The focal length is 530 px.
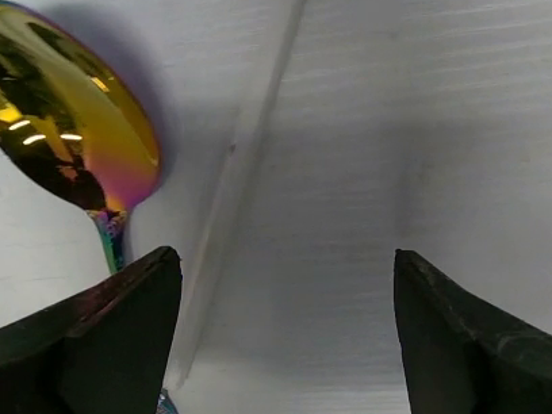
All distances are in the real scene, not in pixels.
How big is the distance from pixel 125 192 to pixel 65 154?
0.065 ft

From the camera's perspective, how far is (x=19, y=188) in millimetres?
157

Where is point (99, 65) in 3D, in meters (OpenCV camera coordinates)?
(-0.036, -0.029, 0.111)

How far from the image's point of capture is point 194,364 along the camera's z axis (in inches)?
7.40

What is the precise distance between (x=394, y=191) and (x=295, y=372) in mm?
79

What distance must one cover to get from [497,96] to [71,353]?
0.107m

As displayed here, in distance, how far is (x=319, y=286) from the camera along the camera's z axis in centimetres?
16.2

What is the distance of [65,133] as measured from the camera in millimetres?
118

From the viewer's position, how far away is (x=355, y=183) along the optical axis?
0.142 meters

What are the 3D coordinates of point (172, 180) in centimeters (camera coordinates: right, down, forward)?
(-2.9, -0.7, 14.9)

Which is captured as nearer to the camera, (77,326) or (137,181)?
(77,326)

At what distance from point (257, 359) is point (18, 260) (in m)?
0.084

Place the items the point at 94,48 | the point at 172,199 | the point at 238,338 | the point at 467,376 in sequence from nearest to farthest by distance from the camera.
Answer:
the point at 467,376 → the point at 94,48 → the point at 172,199 → the point at 238,338

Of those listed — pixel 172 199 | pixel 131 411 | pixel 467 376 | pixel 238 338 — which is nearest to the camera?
pixel 467 376

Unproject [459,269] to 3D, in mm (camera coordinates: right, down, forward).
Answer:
(54, 18, 153)

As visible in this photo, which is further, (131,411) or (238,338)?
(238,338)

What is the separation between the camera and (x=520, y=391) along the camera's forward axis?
0.195ft

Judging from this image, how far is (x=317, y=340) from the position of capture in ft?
0.573

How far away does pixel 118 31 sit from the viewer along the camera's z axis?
129 millimetres

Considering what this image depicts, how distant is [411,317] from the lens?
0.399 feet

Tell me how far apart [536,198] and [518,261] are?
0.070 feet

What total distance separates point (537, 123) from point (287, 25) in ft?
0.216

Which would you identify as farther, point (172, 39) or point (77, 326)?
point (172, 39)
